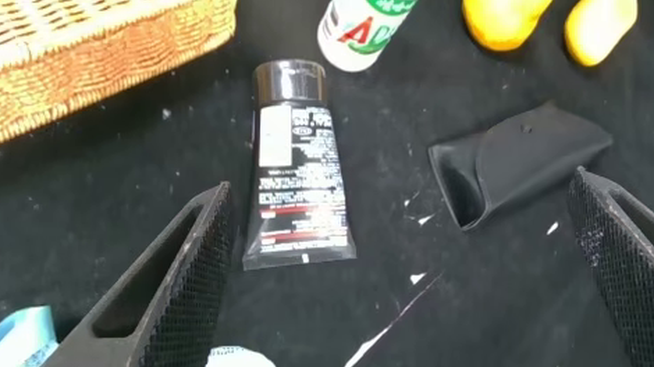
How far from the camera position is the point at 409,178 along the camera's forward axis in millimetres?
342

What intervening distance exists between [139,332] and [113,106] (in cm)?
24.8

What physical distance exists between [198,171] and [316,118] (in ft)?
0.27

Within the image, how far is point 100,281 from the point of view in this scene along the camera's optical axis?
25.4 centimetres

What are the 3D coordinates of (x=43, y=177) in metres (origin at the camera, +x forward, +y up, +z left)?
(0.265, 0.003, 0.158)

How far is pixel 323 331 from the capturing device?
0.28 metres

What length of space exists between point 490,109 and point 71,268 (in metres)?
0.34

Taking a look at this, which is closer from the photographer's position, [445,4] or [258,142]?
[258,142]

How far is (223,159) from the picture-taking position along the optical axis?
0.30 metres

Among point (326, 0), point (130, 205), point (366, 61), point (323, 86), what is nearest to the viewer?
point (130, 205)

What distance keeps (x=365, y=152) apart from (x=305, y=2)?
13.3 cm

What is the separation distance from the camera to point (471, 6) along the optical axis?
40.2cm

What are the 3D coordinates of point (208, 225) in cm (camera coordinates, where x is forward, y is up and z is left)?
(10.3, -1.0, 2.6)

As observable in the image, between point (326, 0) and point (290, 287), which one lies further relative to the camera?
point (326, 0)

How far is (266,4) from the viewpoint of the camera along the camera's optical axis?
0.35 metres

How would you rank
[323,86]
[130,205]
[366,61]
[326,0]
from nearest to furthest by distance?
[130,205]
[323,86]
[366,61]
[326,0]

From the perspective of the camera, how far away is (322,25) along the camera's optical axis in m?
0.35

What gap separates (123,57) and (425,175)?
0.22m

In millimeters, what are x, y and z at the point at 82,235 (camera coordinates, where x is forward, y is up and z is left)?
(260, -29, 135)

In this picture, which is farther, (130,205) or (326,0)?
(326,0)

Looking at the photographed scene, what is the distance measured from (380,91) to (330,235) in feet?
0.44

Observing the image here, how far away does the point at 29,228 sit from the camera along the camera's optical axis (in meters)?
0.25

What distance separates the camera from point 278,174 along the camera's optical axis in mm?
281
